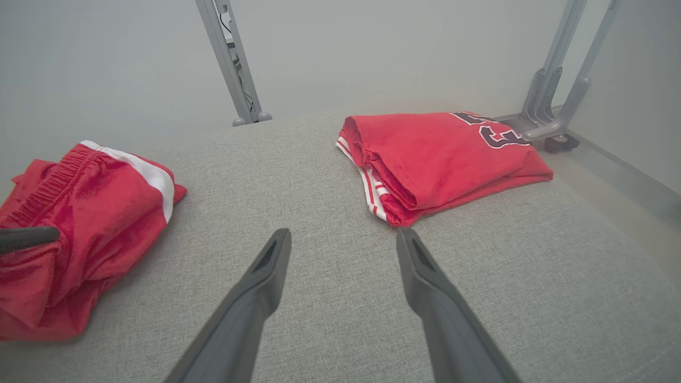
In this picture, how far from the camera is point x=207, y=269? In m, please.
The camera is 0.232 m from point x=207, y=269.

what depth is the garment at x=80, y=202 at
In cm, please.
The camera is 20.5 cm from the garment at x=80, y=202.

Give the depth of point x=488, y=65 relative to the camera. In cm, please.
Roughly 89.9 cm from the viewpoint.

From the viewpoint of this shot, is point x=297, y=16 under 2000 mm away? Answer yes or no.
Yes.

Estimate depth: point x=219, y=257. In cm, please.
I'd estimate 24.0 cm.

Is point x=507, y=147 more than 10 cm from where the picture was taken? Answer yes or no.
Yes.

